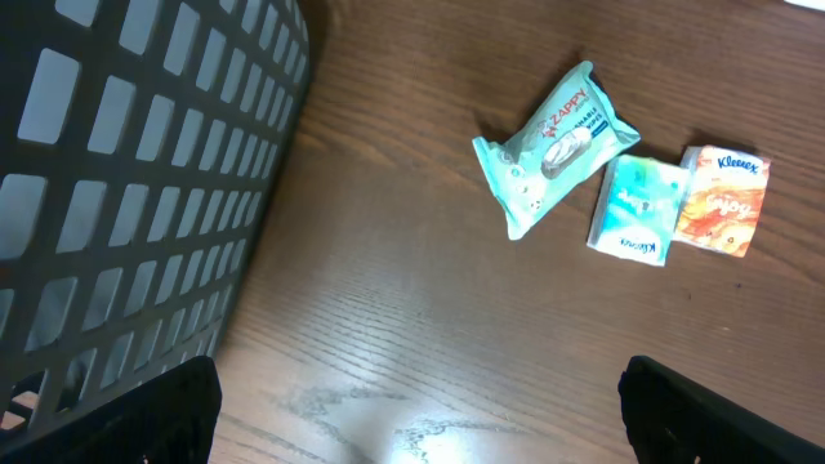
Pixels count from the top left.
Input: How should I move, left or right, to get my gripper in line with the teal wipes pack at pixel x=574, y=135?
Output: right
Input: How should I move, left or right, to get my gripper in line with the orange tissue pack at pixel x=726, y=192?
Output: right
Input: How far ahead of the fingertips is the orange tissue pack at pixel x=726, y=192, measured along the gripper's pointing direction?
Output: around 20.9 centimeters
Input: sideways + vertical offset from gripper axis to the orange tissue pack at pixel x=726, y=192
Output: 22.2 centimeters to the right, then 3.2 centimeters down
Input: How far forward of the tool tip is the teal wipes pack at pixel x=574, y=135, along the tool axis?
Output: around 22.6 centimeters
